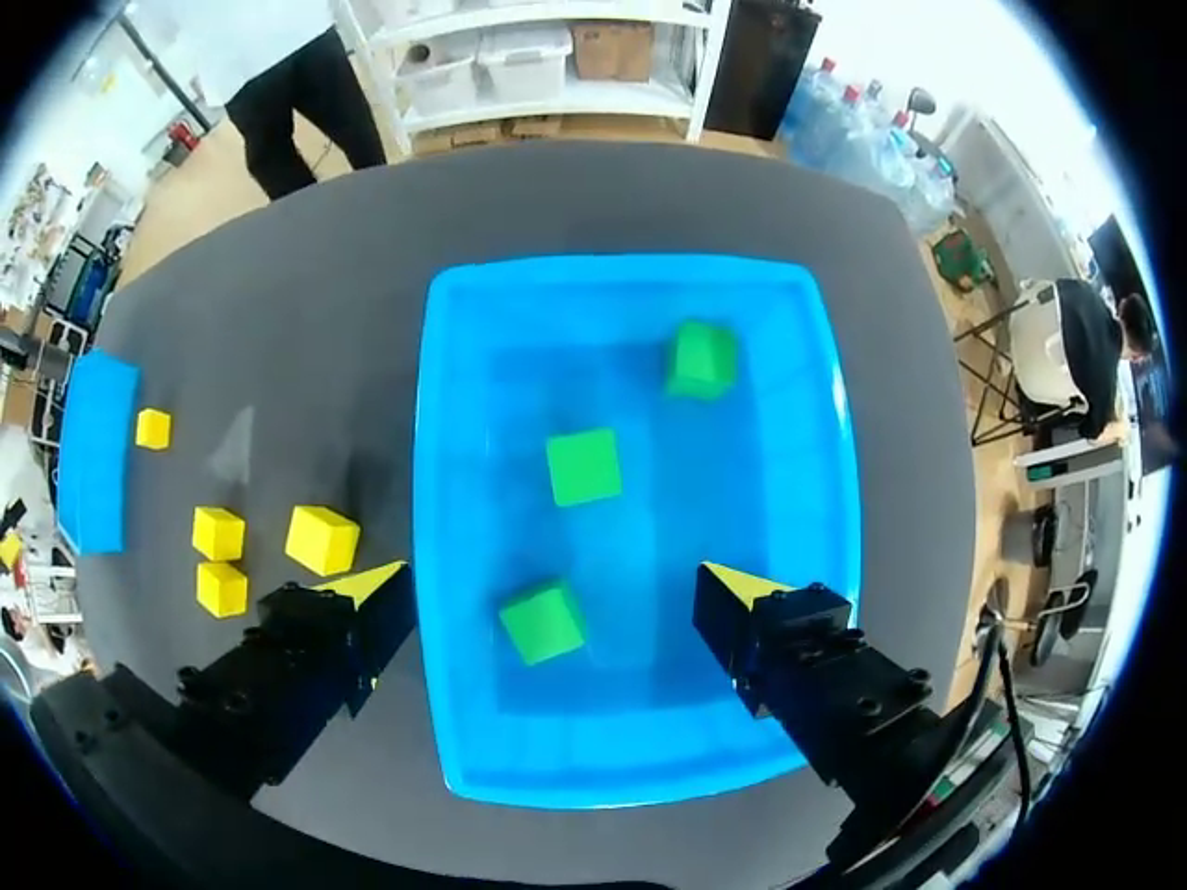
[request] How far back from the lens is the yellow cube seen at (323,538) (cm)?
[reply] 17.2 centimeters
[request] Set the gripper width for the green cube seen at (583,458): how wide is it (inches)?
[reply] 1.2 inches
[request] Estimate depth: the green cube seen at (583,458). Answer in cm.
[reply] 17.0 centimeters
